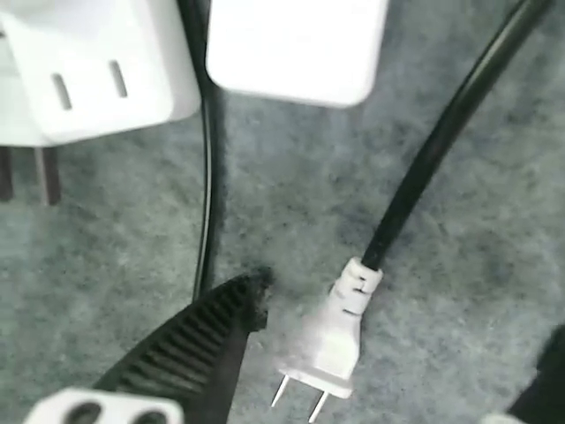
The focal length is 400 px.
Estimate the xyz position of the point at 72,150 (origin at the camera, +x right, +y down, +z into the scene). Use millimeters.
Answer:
(-59, -17, 108)

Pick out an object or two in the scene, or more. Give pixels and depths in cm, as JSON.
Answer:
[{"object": "white two-prong plug", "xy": [331, 339], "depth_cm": 12.1}, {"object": "slotted socket", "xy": [97, 71], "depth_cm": 8.8}]

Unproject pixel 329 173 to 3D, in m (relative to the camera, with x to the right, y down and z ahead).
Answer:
(0.011, -0.011, 0.107)

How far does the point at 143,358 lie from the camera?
9.1 centimetres

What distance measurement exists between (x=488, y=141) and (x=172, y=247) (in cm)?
9.1

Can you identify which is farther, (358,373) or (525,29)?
(358,373)

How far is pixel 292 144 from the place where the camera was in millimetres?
105

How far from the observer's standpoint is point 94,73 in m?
0.089

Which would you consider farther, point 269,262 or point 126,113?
point 269,262

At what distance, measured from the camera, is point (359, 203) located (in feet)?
0.361

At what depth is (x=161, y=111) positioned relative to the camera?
91 mm

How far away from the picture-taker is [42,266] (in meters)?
0.121

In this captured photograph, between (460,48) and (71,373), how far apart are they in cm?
15.3

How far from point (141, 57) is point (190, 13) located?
18mm

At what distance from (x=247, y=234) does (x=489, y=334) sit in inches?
3.16

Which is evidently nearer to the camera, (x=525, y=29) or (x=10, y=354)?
(x=525, y=29)

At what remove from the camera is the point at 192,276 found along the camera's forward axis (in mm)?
120

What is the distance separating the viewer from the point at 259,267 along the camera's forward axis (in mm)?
119
